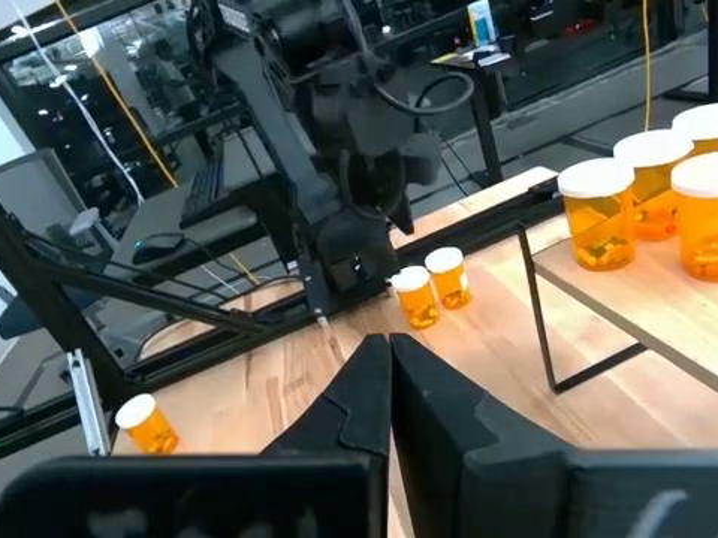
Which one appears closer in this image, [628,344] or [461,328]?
[628,344]

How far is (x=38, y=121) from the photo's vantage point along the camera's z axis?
10.944 feet

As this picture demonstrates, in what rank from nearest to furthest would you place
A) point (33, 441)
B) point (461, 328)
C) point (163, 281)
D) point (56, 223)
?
point (461, 328), point (33, 441), point (163, 281), point (56, 223)

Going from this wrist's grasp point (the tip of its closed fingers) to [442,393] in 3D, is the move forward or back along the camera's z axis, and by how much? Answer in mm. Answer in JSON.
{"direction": "back", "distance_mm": 35}

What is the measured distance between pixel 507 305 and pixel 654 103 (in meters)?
3.321

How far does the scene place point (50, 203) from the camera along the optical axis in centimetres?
262.8

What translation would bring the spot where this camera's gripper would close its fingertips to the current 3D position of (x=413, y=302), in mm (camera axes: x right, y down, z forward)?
(57, 22, 474)

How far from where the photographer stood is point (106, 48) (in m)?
3.328

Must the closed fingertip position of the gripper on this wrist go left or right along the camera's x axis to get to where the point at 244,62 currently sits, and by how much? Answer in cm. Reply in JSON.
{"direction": "left", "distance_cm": 15.1}

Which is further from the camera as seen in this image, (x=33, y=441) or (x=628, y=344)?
(x=33, y=441)

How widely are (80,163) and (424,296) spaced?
3666 millimetres

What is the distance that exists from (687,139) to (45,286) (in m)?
0.672

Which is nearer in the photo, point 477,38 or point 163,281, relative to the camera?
point 163,281

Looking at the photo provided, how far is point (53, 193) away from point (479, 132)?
243.2cm

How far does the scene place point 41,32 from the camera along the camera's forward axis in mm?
3206

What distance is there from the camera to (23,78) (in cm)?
326.2

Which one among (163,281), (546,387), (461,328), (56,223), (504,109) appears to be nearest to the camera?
(546,387)

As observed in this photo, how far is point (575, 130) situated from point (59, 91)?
3.551m

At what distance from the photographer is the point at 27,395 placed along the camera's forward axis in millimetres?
2845

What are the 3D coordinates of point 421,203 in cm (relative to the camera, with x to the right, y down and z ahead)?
(39.6, -41.7, 310.9)

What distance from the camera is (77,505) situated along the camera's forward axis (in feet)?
0.113

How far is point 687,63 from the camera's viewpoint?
354.9cm

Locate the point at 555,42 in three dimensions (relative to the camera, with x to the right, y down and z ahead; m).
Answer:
(0.909, -1.049, 2.244)

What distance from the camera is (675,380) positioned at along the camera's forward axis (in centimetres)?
41.6

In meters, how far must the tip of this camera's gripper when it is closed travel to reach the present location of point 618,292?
0.258

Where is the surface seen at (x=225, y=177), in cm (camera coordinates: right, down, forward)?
(-30.1, -20.7, 108.1)

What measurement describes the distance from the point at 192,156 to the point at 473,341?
11.109 ft
